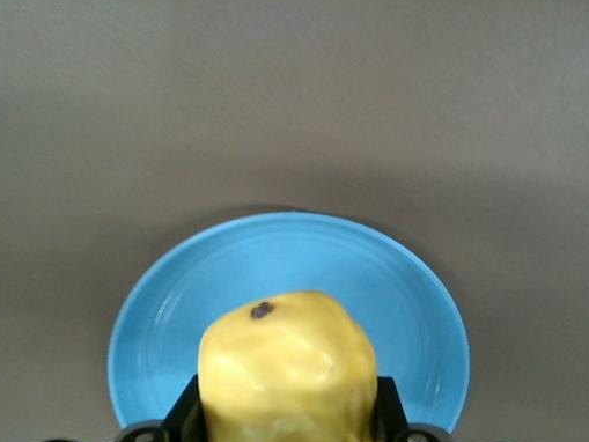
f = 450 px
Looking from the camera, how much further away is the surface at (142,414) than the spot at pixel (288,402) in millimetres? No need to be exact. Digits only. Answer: 129
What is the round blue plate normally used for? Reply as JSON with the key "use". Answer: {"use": "serving or holding food"}
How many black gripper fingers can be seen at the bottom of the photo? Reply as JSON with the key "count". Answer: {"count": 2}
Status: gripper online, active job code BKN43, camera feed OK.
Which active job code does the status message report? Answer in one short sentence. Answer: The active job code is BKN43.
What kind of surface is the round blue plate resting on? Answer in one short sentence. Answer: The blue plate is resting on a plain grey surface.
